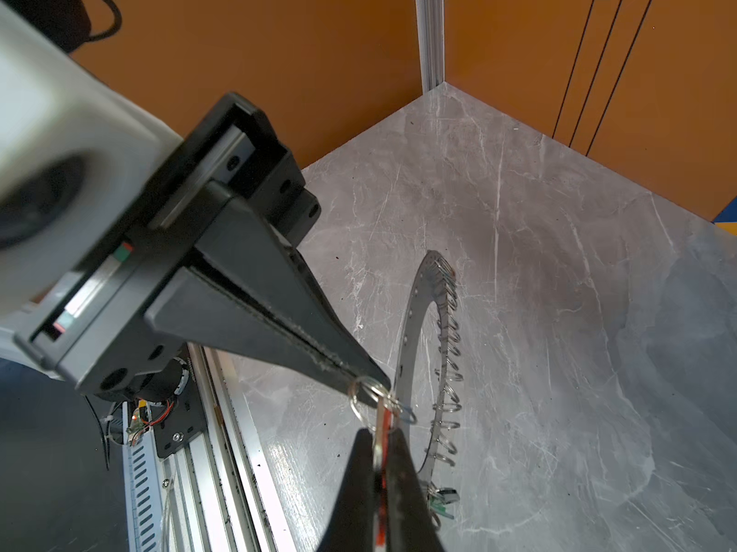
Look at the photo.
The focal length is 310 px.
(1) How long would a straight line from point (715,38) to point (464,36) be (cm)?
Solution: 42.5 cm
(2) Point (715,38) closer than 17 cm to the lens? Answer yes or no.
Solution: No
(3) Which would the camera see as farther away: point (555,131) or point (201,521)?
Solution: Point (555,131)
